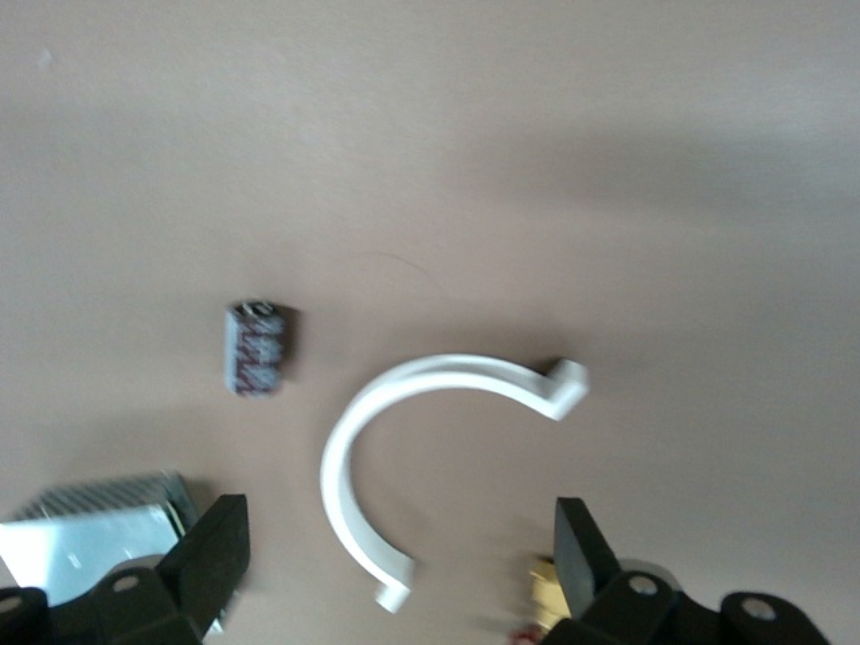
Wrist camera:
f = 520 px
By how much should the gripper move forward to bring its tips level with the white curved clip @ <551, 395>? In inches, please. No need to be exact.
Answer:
About 4 in
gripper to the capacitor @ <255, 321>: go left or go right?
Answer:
Left
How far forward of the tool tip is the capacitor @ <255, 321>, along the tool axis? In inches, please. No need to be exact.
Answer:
About 4 in
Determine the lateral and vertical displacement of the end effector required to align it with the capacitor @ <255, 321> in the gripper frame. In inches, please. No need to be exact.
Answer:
3 in left and 2 in up
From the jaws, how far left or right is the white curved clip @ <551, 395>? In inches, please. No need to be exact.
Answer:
3 in right
